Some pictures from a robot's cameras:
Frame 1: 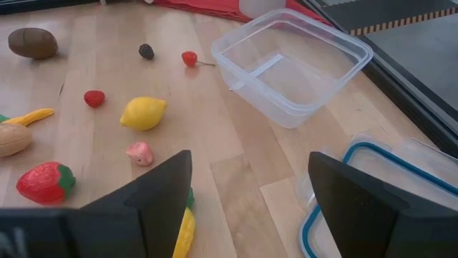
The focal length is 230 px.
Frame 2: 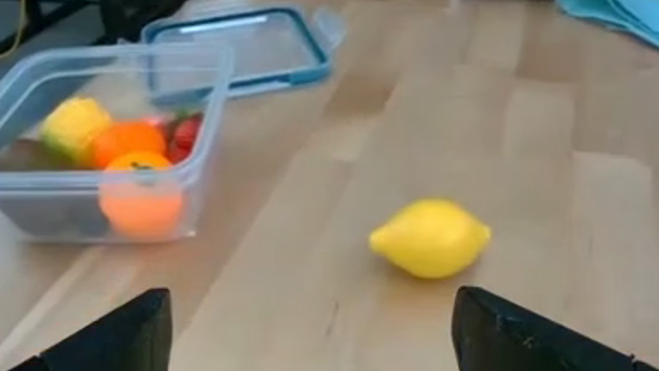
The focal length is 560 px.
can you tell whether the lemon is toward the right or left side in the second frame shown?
right
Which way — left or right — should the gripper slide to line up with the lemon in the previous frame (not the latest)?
left
